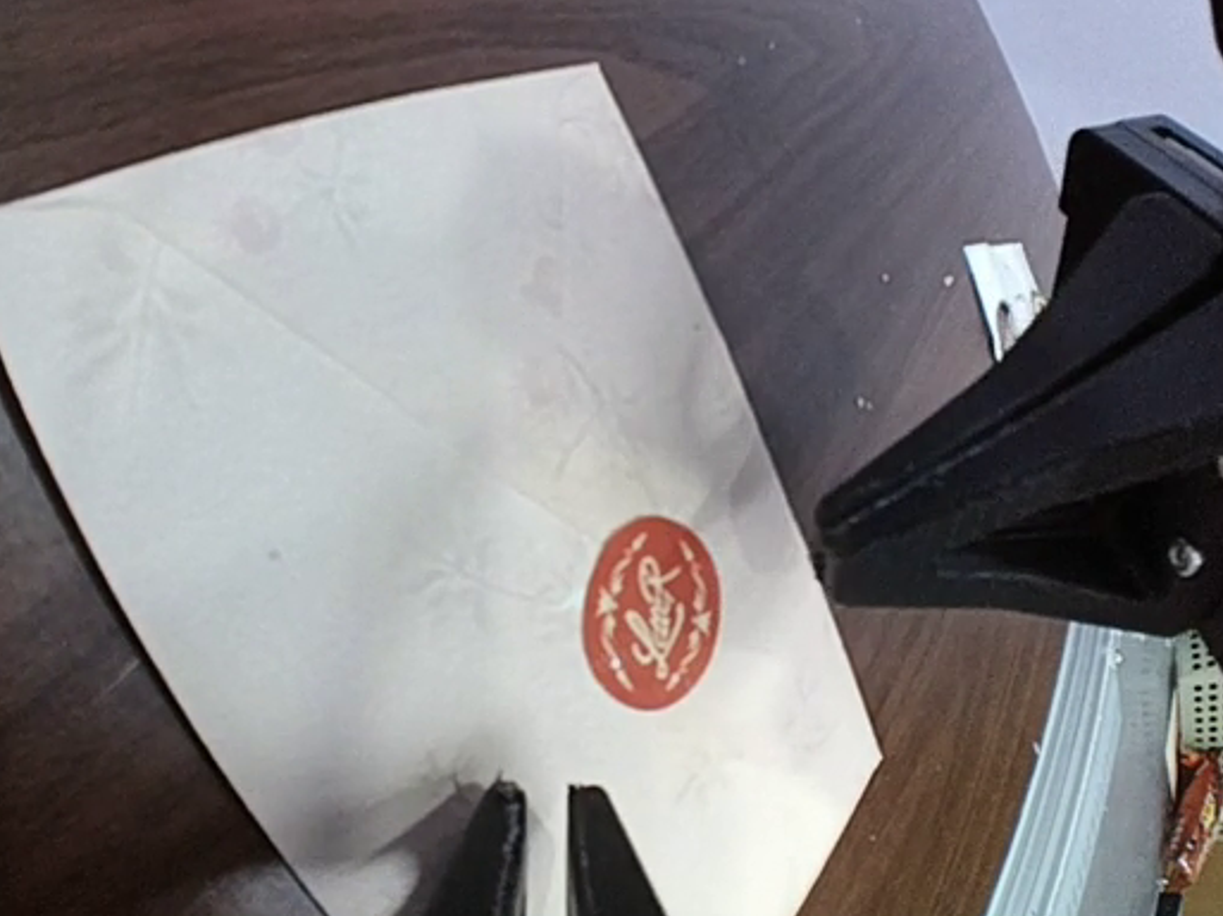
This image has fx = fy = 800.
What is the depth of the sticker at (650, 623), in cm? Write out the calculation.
Real size ≈ 3.0 cm
Opposite edges: (650, 518), (650, 709)
Apparent size = 709 − 518 = 191 px
Depth = focal length × real size / apparent size = 800 × 3.0 / 191 = 12.6 cm
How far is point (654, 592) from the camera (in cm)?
12.3
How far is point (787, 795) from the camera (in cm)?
13.7
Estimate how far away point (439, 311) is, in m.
0.106
